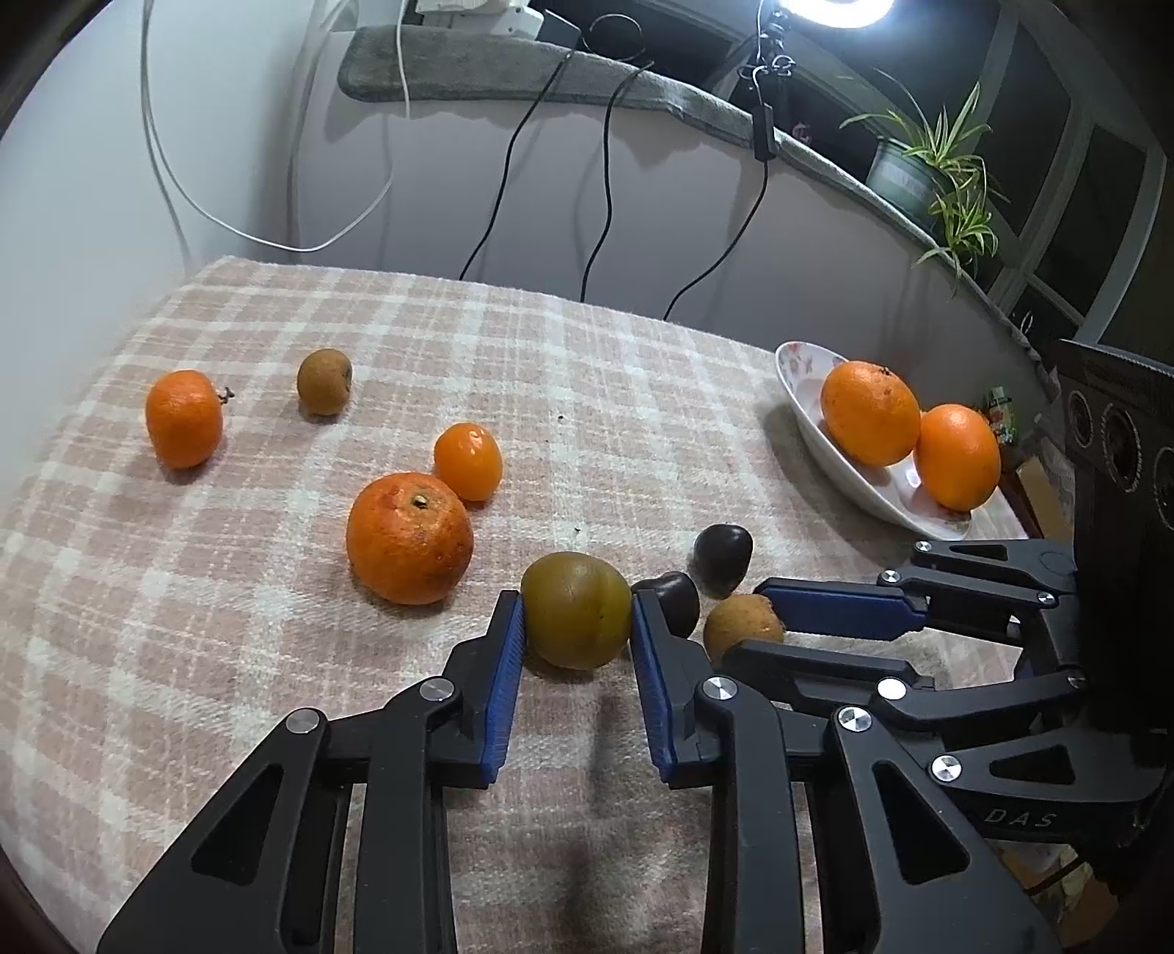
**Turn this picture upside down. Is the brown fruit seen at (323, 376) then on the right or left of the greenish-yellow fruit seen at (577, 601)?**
Right.

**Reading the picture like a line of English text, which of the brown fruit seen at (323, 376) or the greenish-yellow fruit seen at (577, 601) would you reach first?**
The brown fruit.

